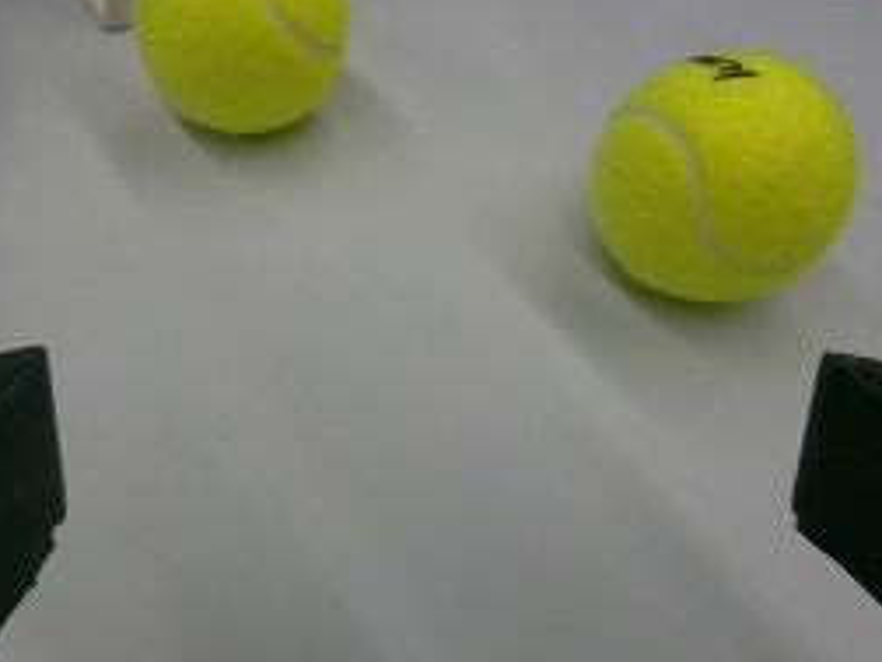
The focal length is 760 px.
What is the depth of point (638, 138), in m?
0.193
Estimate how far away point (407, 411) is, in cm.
19.3
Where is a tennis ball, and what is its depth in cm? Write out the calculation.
Location: (726, 152)
Endpoints: (726, 54), (726, 299)
Size in pixels = 299 - 54 = 245 px
Actual size ≈ 6.1 cm
Distance from the camera = focal length × actual size / size in pixels = 760 × 6.1 / 245 = 18.9 cm
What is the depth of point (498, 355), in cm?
20.6
